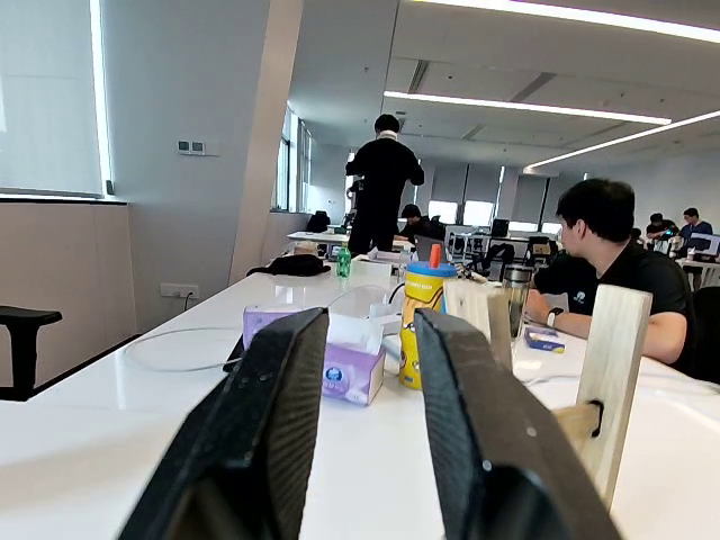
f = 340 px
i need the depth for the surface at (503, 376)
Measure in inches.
About 2.5 in from the camera.
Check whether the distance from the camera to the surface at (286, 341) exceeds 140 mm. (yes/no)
no
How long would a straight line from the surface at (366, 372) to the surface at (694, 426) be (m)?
Estimated: 0.502 m.
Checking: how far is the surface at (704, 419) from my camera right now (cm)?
Looks like 53.1 cm.
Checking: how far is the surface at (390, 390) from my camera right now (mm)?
Its depth is about 562 mm.
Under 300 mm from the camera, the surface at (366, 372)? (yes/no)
no
